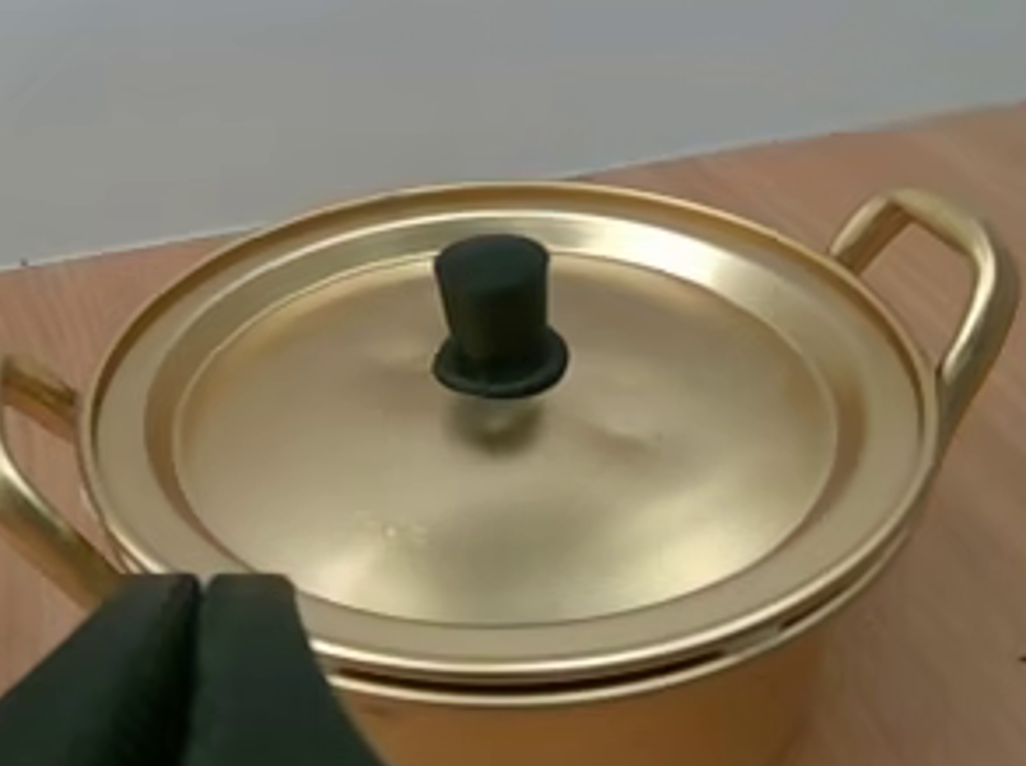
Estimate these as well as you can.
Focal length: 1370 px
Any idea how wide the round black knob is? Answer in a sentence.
It measures about 20 mm.

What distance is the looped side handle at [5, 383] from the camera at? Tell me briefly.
270 mm, roughly.

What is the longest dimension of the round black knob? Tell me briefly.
About 32 mm.

